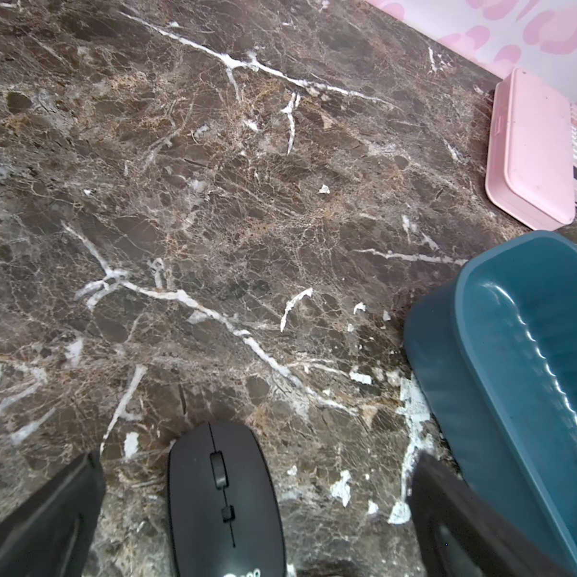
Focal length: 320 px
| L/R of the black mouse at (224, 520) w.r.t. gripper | left |
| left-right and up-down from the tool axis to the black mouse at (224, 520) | left by 0.015 m; down by 0.083 m |
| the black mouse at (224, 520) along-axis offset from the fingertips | 0.034 m |
